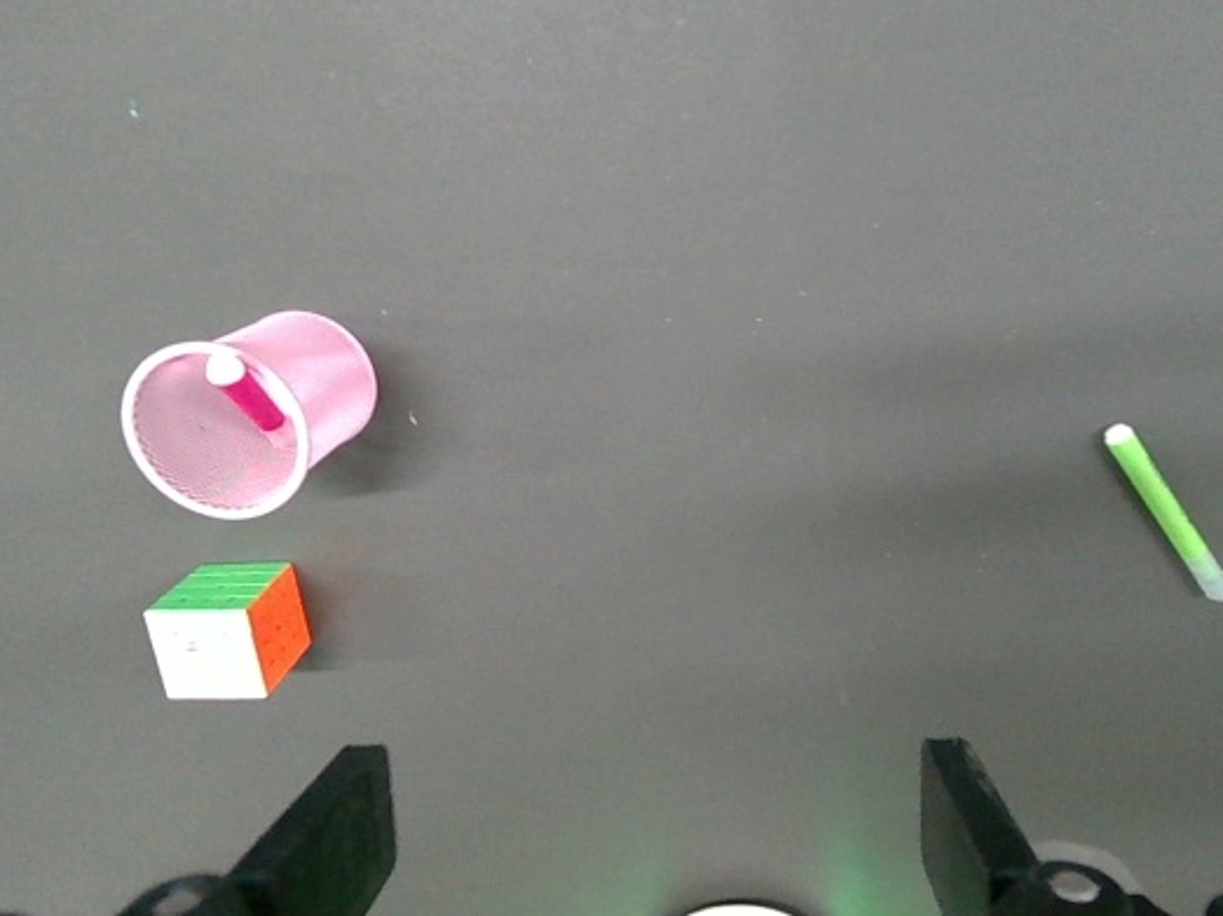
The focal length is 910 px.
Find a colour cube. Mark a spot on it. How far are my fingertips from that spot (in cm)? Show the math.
Where the fingertips would meet: pixel (660, 800), depth ≈ 16.4 cm
Colour cube: pixel (230, 626), depth ≈ 51.3 cm
Forward = object depth - fingertip depth = 51.3 - 16.4 = 34.9 cm
Right of the fingertips ≈ -26.6 cm
Down from the fingertips ≈ 3.4 cm
Total distance = √(forward² + right² + down²) = √(34.9² + (-26.6)² + 3.4²) = 44.0 cm
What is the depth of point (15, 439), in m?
0.541
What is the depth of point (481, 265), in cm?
49.5
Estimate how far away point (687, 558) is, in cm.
55.3
